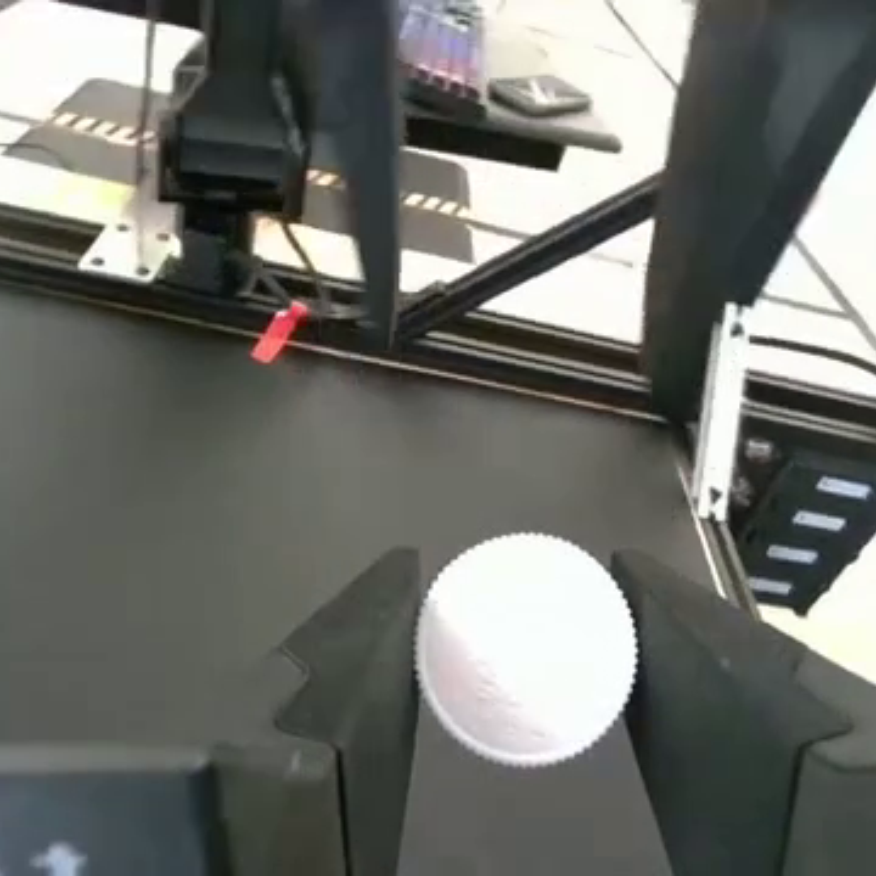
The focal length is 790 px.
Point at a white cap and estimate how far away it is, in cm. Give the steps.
Location: (526, 641)
Edges: (526, 534), (526, 765)
Span in the image = 765 − 534 = 231 px
Actual span ≈ 2.6 cm
Distance from the camera = focal length × actual span ÷ span in the image = 790 × 2.6 ÷ 231 = 8.9 cm
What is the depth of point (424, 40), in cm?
92.3
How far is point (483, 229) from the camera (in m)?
2.69
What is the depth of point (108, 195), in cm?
63.9
